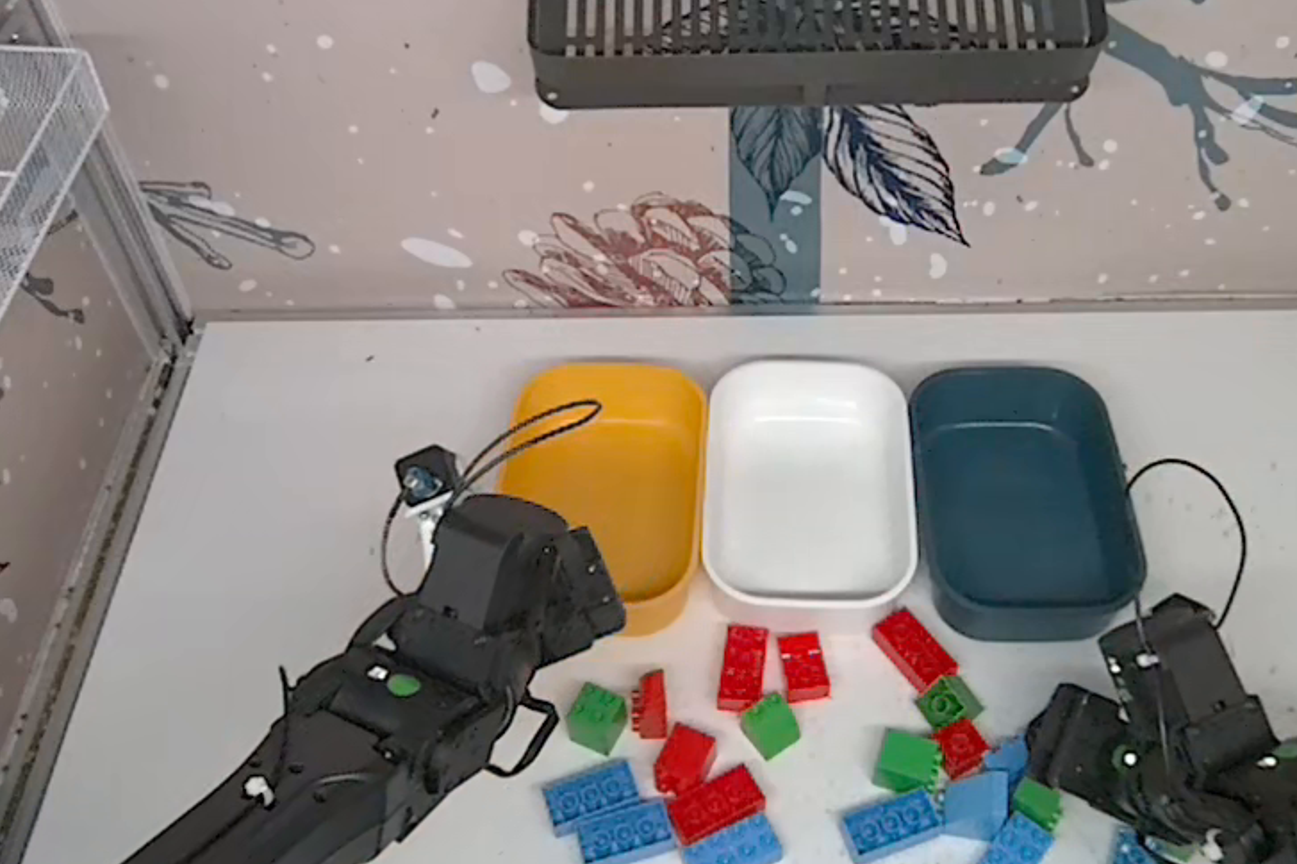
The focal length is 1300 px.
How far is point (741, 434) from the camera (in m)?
1.112
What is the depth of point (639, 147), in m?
1.141
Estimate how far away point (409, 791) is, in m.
0.580
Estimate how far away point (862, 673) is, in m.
0.987
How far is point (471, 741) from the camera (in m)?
0.624
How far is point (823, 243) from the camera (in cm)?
122.9
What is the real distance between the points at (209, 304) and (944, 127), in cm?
71.9
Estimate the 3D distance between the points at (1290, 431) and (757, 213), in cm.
51.4
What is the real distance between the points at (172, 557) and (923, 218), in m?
0.723
